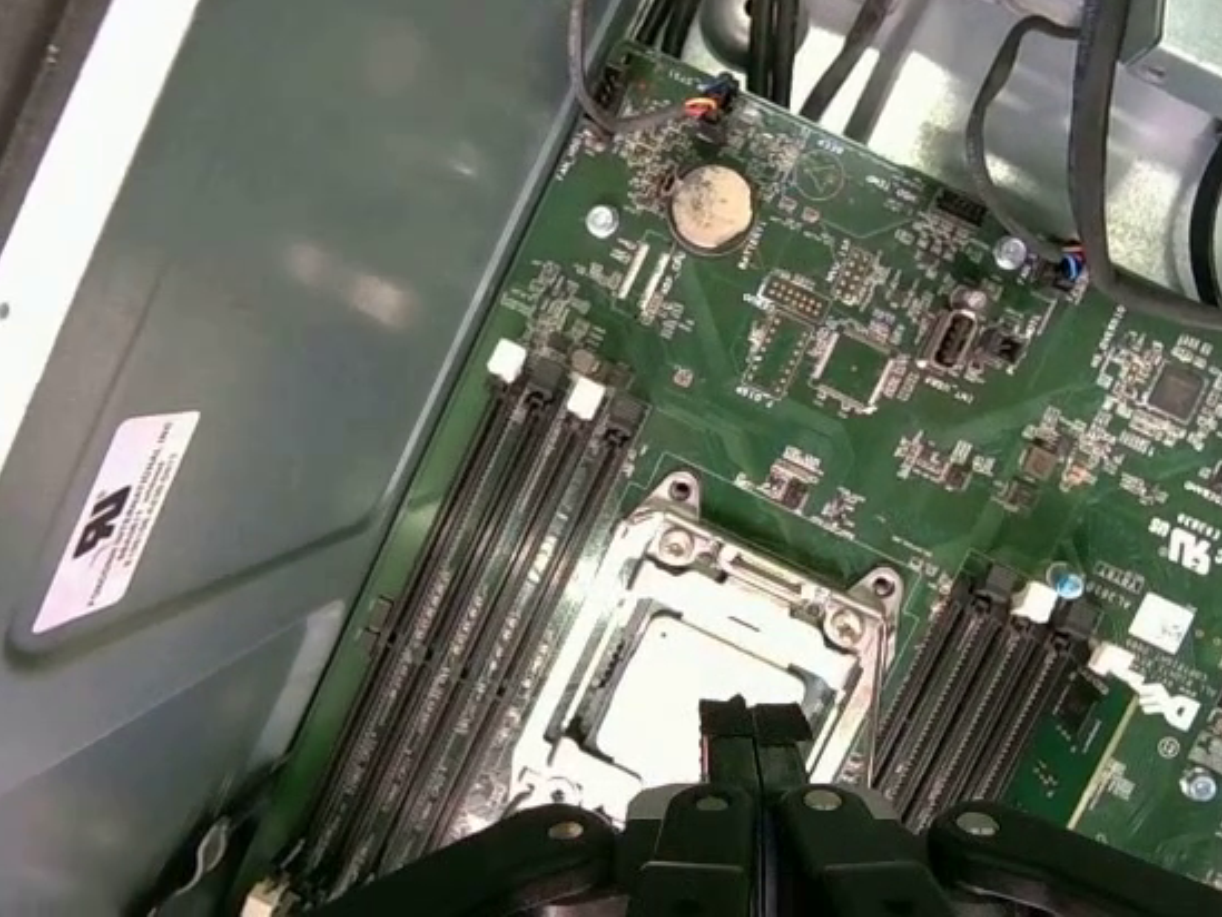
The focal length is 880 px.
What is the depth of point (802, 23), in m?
0.23
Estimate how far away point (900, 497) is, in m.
0.22
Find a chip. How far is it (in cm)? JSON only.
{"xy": [1176, 392], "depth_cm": 21.5}
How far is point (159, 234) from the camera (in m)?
0.10
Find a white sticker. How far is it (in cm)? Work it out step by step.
Location: (92, 577)
Edges: (75, 619), (162, 414)
Apparent span = sqrt((162 - 75)^2 + (619 - 414)^2) = 223 px
Real span ≈ 3.0 cm
Distance = focal length * real span / apparent span = 880 * 3.0 / 223 = 11.8 cm
